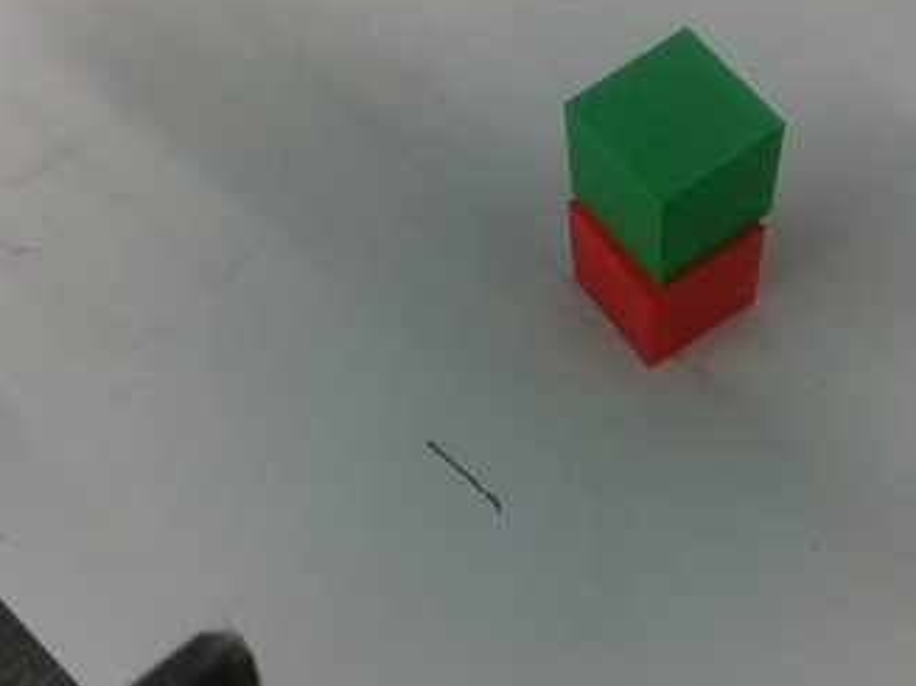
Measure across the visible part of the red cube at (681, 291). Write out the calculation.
Real span ≈ 6.4 cm
Edges: (579, 278), (751, 301)
Span in the image = √((751 − 579)² + (301 − 278)²) = 174 px
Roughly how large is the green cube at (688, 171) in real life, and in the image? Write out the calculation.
Real span ≈ 6.5 cm
Edges: (617, 70), (733, 235)
Span in the image = √((733 − 617)² + (235 − 70)²) = 202 px
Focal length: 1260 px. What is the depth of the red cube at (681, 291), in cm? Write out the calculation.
Depth = focal length × real span / span in the image = 1260 × 6.4 / 174 = 46.3 cm
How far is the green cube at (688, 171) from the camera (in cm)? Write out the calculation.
Depth = focal length × real span / span in the image = 1260 × 6.5 / 202 = 40.5 cm
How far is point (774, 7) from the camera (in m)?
0.541
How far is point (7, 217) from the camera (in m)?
0.507
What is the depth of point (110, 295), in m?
0.489
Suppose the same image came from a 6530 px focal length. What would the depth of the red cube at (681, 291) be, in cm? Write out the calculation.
Depth = focal length × real span / span in the image = 6530 × 6.4 / 174 = 240.2 cm
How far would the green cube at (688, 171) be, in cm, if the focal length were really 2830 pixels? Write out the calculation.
Depth = focal length × real span / span in the image = 2830 × 6.5 / 202 = 91.1 cm
